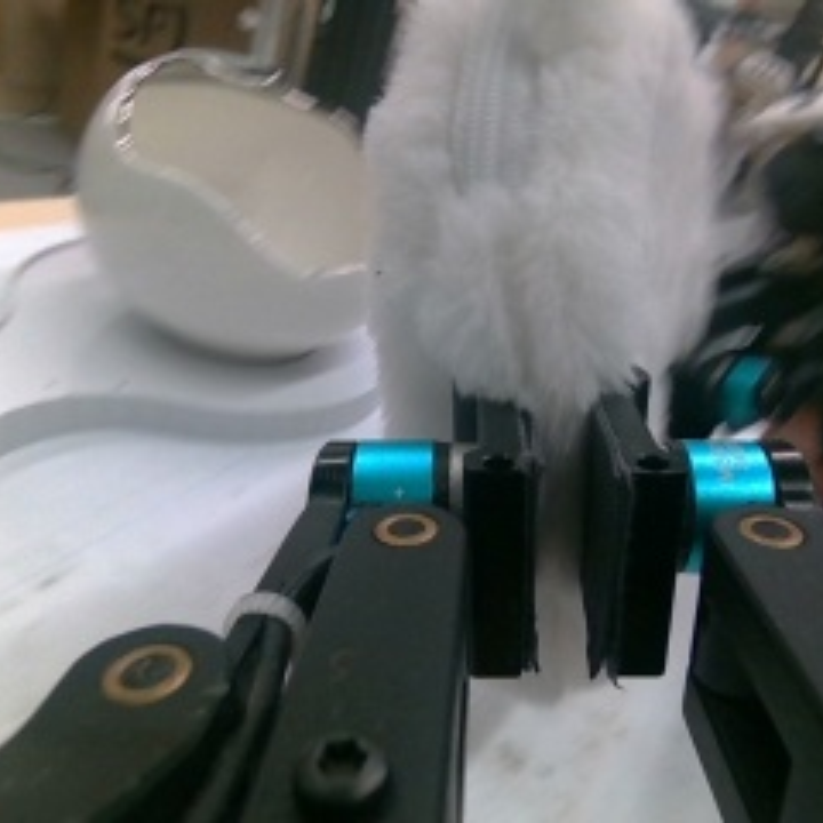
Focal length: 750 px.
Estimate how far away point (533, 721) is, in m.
0.22
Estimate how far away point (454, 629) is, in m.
0.06
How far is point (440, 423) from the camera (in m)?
0.12
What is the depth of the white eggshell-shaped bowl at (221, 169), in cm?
30.5
